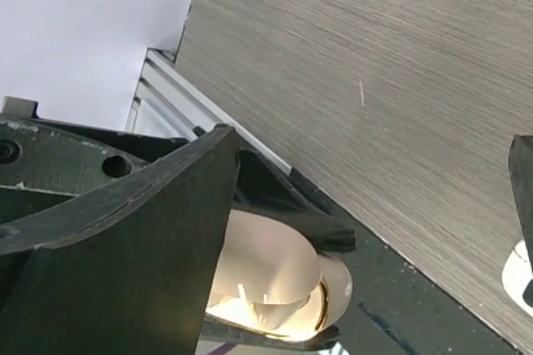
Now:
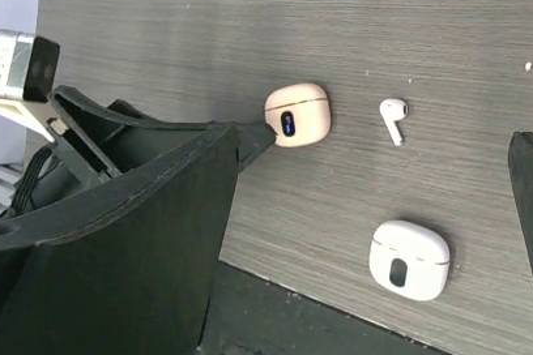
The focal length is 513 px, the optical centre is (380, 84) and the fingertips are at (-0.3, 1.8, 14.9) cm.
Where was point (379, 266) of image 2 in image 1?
[514, 280]
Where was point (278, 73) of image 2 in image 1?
[451, 49]
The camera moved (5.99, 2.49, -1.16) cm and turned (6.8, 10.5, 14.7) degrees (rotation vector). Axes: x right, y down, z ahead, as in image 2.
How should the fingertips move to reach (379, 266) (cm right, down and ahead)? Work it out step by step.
Same point in image 1: (514, 280)
Lens distortion: small
Without the rotation = (514, 280) rotated by (-6.8, -10.5, -14.7) degrees = (475, 314)
Disparity in x = 475 − 379 = 96 px
Pixels from centre = 475 − 380 = 95 px
Depth = (focal length × move right − pixels from centre × move ahead) / disparity = (513 × 5.99 − 95 × (-1.16)) / 96 = (3072.87 − (-110.2)) / 96 = 3183.07 / 96 = 33.2 cm
Right of the camera ≈ -0.1 cm
Down from the camera ≈ 11.9 cm
From the fingertips = (right, down, depth) − fingertips = (-0.1, 11.9, 33.2) − (-0.3, 1.8, 14.9) = (0.2, 10.1, 18.3) cm
Would the fingertips close on that exact spot? no
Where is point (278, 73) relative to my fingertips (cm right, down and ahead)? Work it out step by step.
Same point in image 1: (451, 49)
Lens distortion: small
Without the rotation = (451, 49) rotated by (-6.8, -10.5, -14.7) degrees = (354, 105)
Disparity in x = 354 − 278 = 76 px
Pixels from centre = 354 − 380 = -26 px
Depth = (focal length × move right − pixels from centre × move ahead) / disparity = (513 × 5.99 − (-26) × (-1.16)) / 76 = (3072.87 − 30.16) / 76 = 3042.71 / 76 = 40.0 cm
Right of the camera = (x − centre x) × depth / focal length = (278 − 380) × 40.0 / 513 = -8.0 cm
Down from the camera = (y − centre y) × depth / focal length = (73 − 84) × 40.0 / 513 = -0.9 cm
From the fingertips = (right, down, depth) − fingertips = (-8.0, -0.9, 40.0) − (-0.3, 1.8, 14.9) = (-7.7, -2.7, 25.1) cm
Would the fingertips close on that exact spot? no
